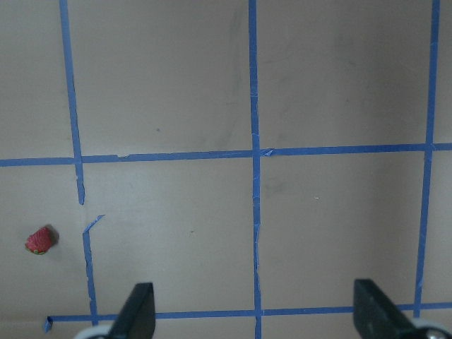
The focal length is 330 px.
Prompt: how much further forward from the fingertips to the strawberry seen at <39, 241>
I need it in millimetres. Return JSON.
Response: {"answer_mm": 275}

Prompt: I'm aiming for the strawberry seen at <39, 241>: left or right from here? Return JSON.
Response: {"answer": "left"}

